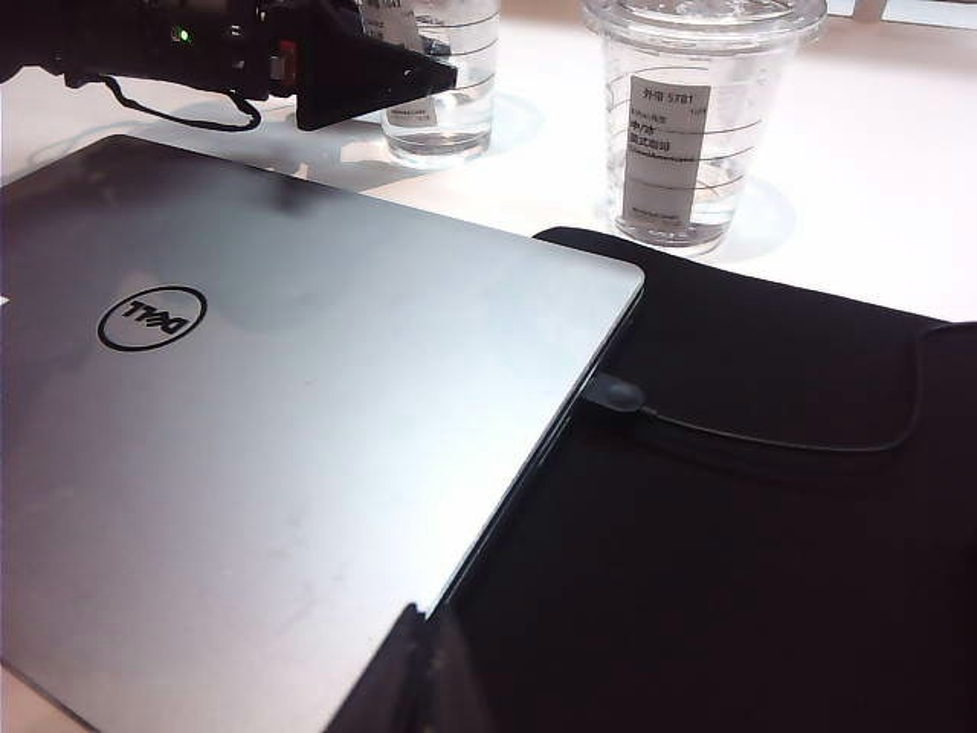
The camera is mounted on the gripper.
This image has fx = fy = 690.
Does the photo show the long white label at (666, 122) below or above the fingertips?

The long white label at (666, 122) appears above the fingertips in the photo.

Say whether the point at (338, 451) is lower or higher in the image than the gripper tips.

The point at (338, 451) is higher in the image.

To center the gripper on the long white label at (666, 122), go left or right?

The answer is right.

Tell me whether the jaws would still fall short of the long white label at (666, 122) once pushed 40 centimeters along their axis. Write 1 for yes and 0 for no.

0

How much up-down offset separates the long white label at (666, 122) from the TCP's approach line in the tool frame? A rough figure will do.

Jog 2 centimeters up.

